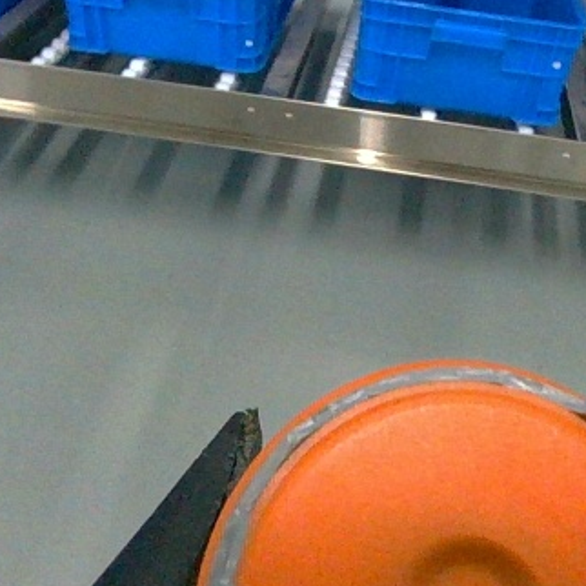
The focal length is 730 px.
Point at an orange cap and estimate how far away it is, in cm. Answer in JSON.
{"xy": [446, 508], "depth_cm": 6.5}
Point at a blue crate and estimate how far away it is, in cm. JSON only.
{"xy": [479, 53], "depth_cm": 104.4}
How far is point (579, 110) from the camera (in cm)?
112.1
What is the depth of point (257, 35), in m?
1.124
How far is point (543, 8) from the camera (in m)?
1.277
